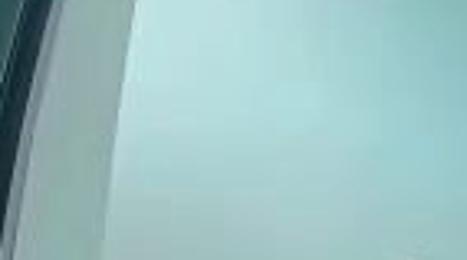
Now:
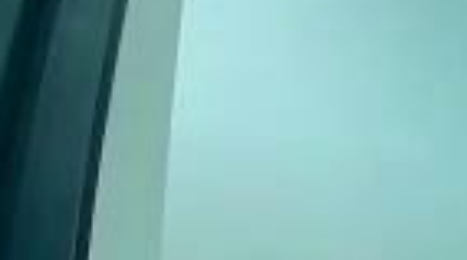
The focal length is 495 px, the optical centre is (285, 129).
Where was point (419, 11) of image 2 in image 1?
out of view
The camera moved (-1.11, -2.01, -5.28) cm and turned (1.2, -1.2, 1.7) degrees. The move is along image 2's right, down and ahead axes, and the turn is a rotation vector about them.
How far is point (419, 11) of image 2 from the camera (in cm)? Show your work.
In image 1: out of view, so can't triangulate
Depth by eye: about 48.7 cm
